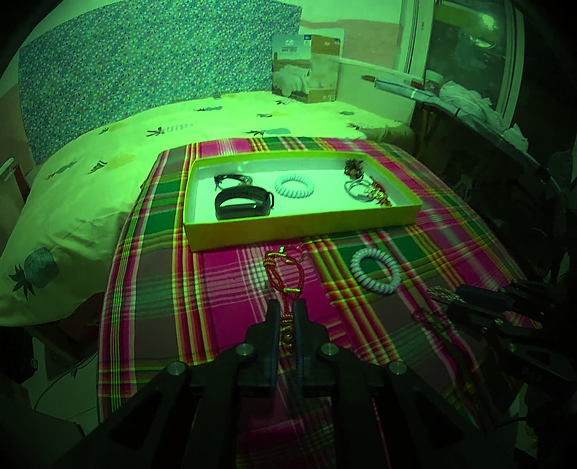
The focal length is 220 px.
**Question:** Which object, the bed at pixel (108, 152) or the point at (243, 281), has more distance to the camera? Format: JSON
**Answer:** {"estimate": "bed at pixel (108, 152)"}

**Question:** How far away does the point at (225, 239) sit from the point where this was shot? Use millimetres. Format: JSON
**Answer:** {"estimate_mm": 199}

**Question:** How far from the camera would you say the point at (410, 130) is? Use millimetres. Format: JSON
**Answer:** {"estimate_mm": 1029}

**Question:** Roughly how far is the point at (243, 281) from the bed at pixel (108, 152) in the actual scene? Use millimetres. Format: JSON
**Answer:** {"estimate_mm": 833}

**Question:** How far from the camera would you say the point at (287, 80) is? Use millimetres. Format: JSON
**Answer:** {"estimate_mm": 1244}

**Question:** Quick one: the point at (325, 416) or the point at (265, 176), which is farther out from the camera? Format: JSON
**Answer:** {"estimate": "point at (265, 176)"}

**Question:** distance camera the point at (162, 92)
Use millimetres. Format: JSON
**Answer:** {"estimate_mm": 931}

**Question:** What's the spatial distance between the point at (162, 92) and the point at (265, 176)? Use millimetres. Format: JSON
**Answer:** {"estimate_mm": 1254}

